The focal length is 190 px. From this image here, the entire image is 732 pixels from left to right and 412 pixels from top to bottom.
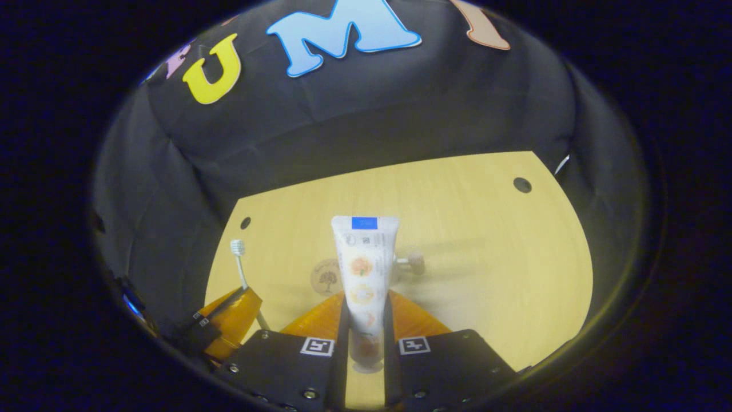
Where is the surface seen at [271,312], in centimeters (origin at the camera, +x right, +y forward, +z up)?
(-22.3, 31.7, -26.6)

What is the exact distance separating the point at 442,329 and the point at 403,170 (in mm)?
471

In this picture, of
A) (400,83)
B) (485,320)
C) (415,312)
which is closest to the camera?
(415,312)

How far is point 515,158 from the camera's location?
41.9cm

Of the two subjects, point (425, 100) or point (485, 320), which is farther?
point (425, 100)

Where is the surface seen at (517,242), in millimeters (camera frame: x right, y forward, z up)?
(315, 282, -75)

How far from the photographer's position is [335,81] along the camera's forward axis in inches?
12.44

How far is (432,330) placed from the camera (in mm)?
78

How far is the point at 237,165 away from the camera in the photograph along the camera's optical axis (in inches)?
18.89

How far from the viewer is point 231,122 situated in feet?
1.14

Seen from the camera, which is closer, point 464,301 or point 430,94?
point 464,301

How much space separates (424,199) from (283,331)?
40.3 cm

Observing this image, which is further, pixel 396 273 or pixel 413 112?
pixel 413 112

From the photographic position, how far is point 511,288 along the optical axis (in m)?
0.23

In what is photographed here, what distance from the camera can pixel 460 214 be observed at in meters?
0.37

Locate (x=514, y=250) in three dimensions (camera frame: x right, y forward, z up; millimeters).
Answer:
(302, 274, -92)

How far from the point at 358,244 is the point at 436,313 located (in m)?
0.27

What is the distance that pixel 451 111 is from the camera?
0.39 metres

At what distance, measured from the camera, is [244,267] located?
1.347 ft

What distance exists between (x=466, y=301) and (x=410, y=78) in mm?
551

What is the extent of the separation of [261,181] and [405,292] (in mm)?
586

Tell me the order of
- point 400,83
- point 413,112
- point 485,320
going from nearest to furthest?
point 485,320 → point 400,83 → point 413,112

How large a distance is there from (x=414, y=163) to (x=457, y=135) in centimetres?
17.1
